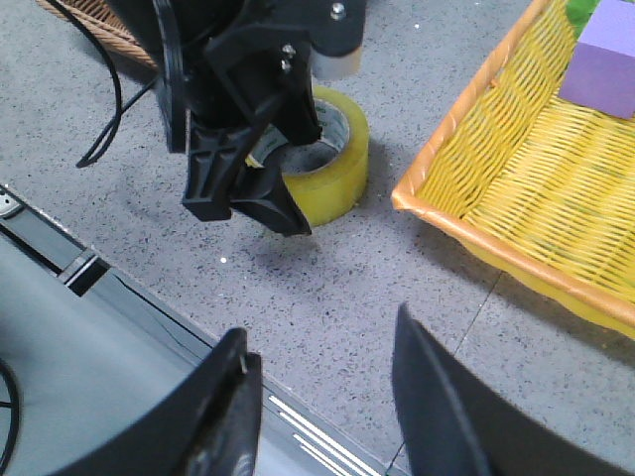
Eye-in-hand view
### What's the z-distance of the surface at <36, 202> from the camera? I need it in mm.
420 mm

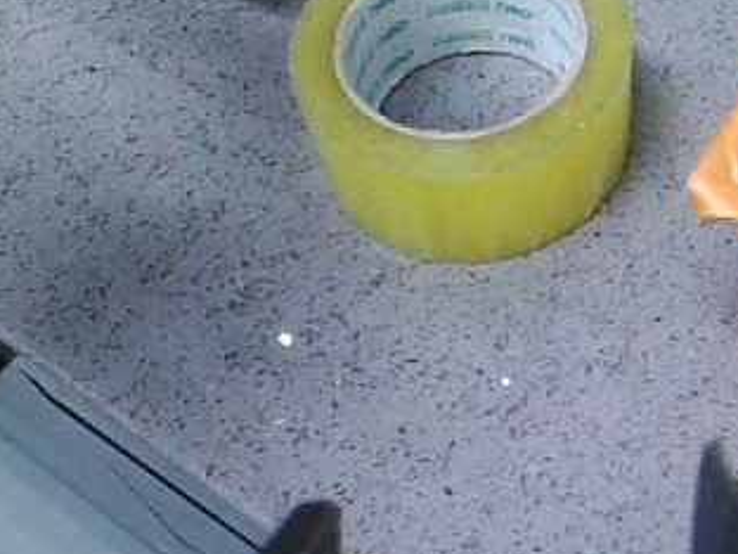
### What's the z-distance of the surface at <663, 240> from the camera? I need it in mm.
376 mm

